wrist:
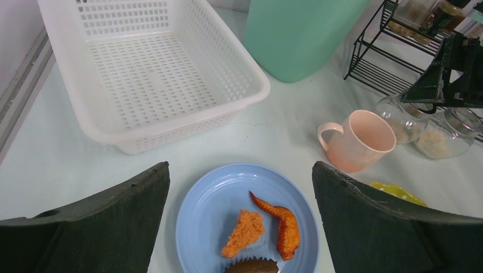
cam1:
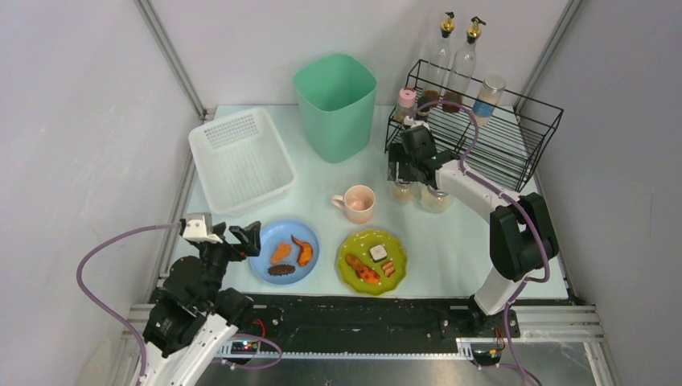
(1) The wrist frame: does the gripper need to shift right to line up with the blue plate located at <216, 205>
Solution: no
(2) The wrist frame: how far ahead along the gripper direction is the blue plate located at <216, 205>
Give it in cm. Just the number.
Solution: 7.2
